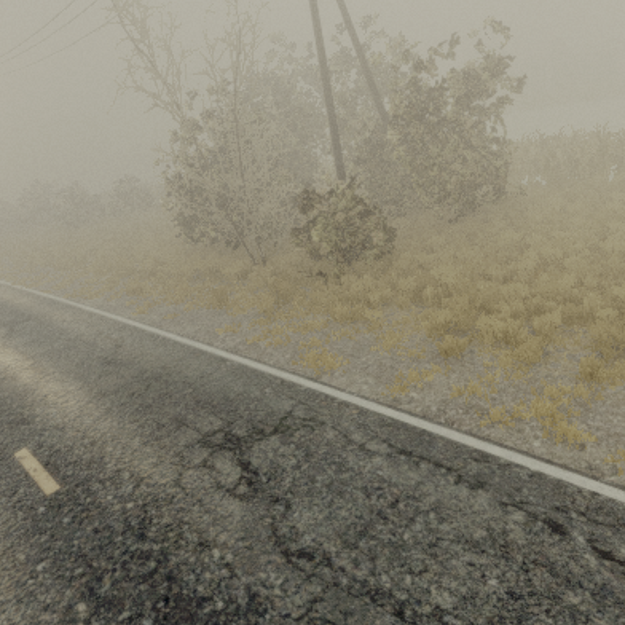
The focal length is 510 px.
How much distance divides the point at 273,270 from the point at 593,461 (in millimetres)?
11107

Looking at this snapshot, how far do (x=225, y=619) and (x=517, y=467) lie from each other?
3.39 metres

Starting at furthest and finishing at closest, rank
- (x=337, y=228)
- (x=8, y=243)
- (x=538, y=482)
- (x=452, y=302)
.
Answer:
(x=8, y=243) → (x=337, y=228) → (x=452, y=302) → (x=538, y=482)

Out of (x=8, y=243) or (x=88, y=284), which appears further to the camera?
(x=8, y=243)

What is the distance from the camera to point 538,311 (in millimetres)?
9498

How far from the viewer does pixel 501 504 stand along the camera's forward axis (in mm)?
5551

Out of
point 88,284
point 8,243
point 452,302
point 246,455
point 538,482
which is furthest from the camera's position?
point 8,243

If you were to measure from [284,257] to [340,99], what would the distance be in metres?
7.51

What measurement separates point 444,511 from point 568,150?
55.2 ft

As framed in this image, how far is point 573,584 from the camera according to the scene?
458 centimetres

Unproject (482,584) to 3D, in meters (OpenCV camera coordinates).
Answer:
(1.54, 2.39, 4.81)

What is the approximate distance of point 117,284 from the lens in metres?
18.6

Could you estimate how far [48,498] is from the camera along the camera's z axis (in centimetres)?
774

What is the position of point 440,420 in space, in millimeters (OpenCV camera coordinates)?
(1835, 1470, 7308)

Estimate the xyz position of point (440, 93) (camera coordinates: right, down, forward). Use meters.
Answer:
(3.53, -6.04, 13.06)

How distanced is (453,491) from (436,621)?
149cm

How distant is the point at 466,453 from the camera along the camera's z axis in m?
6.41

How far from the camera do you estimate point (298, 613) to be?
16.7 feet

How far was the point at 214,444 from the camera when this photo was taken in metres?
7.90

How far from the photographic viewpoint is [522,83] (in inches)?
568

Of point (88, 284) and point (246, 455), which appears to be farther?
point (88, 284)

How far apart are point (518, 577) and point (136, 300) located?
1392 centimetres

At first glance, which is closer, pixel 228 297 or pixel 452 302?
pixel 452 302
